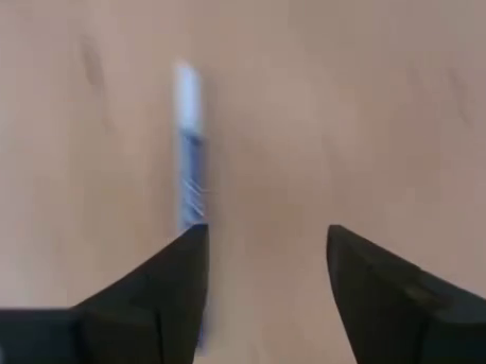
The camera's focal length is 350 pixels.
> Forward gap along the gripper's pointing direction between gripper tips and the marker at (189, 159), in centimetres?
7 centimetres
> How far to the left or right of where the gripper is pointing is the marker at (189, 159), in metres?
Left by 0.03 metres
